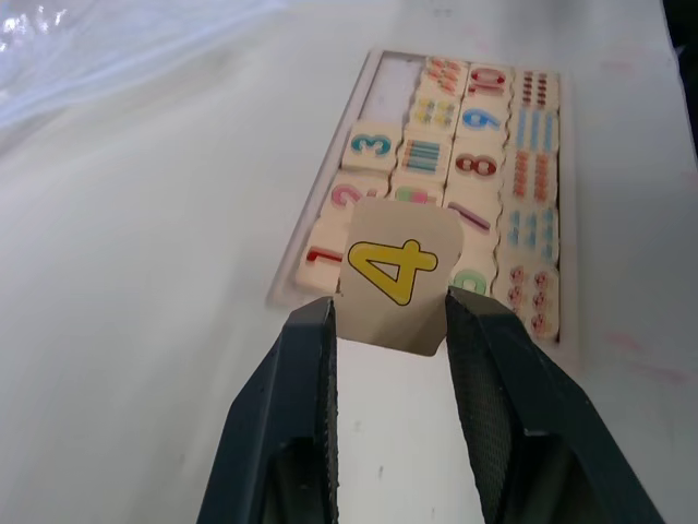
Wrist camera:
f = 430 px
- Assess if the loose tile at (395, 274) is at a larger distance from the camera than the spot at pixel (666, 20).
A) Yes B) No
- B)
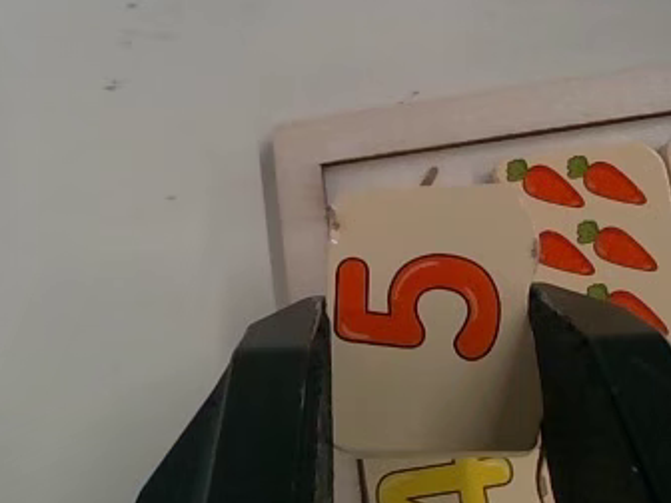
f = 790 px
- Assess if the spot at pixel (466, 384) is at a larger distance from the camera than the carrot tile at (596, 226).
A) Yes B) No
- B)
